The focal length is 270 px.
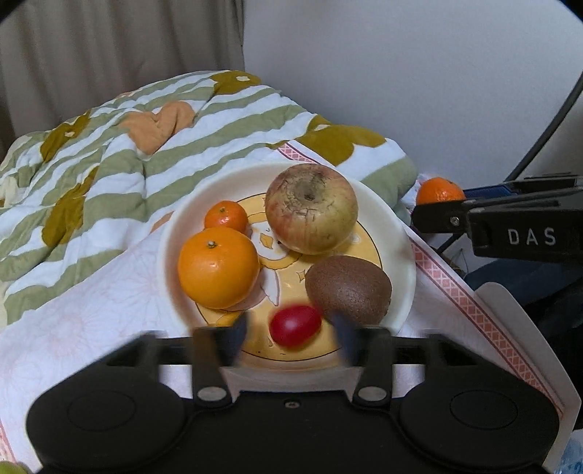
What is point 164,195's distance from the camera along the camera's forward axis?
523 mm

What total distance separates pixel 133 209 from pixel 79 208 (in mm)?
140

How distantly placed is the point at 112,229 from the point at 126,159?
0.21 m

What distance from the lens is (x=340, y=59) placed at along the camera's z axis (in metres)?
0.68

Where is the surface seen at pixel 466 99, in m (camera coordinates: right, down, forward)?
(0.417, -0.370, 0.474)

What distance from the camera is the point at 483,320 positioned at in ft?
0.67

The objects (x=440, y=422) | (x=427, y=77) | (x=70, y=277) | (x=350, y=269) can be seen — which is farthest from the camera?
(x=427, y=77)

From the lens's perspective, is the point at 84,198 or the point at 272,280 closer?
the point at 272,280

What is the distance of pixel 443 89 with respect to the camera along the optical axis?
0.51 metres

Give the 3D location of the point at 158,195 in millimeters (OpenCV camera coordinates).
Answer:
(-286, -124, 525)

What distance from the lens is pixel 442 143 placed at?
1.974 feet

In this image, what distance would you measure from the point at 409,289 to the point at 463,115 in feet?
1.92

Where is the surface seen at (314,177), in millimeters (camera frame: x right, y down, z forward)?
(17, -57, 199)

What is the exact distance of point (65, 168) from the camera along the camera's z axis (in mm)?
534

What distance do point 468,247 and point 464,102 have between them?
1.376 ft

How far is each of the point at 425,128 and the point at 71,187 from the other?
3.091ft

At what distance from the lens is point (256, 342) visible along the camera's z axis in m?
0.19

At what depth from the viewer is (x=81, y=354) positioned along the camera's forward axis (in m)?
0.17

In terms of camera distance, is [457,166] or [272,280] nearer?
[272,280]

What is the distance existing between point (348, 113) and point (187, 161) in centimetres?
53.9

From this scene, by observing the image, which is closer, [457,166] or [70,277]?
[70,277]

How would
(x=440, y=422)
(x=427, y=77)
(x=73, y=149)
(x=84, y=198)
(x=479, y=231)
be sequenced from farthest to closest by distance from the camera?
(x=73, y=149) > (x=427, y=77) > (x=84, y=198) > (x=479, y=231) > (x=440, y=422)

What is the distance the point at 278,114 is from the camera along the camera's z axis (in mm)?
683
